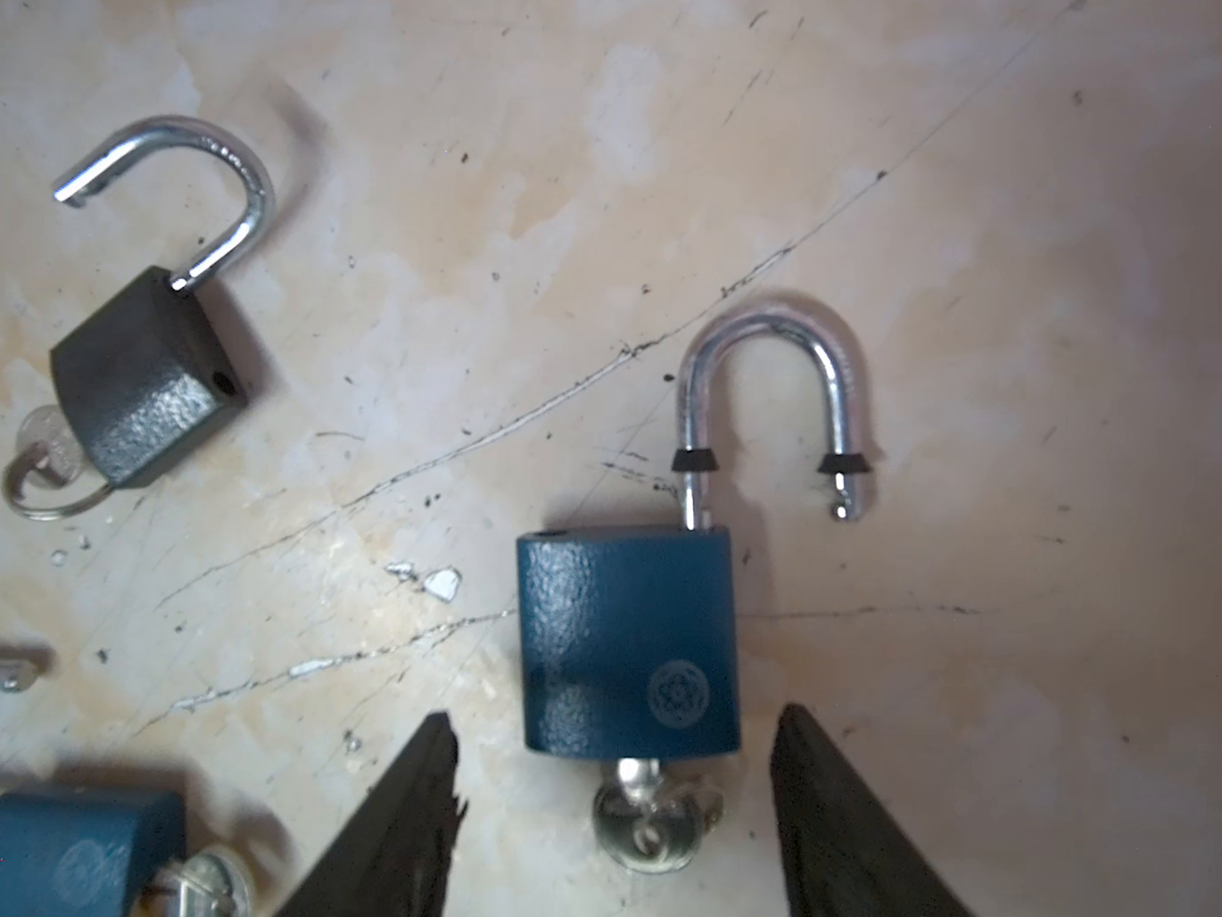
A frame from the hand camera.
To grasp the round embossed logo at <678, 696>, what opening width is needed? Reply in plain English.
About 10 mm, judging by the image.

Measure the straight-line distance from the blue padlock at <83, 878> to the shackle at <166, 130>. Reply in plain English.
~129 mm

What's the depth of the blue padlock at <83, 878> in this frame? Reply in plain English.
It's roughly 112 mm from the lens.

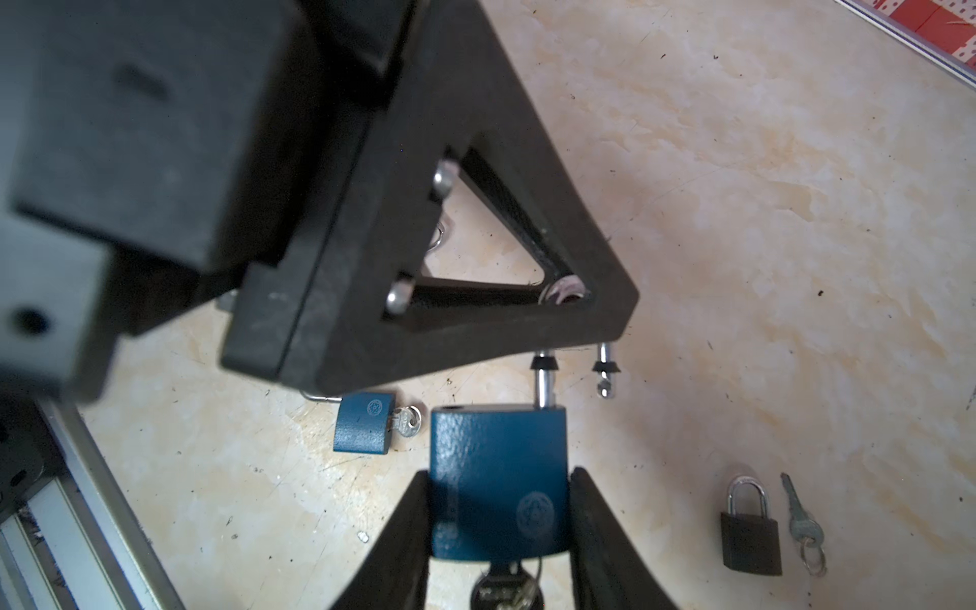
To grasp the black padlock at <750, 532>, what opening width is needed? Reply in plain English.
About 34 mm, judging by the image.

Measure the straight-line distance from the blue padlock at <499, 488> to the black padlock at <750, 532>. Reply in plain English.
~222 mm

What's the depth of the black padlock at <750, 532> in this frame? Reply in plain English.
It's roughly 211 mm from the lens.

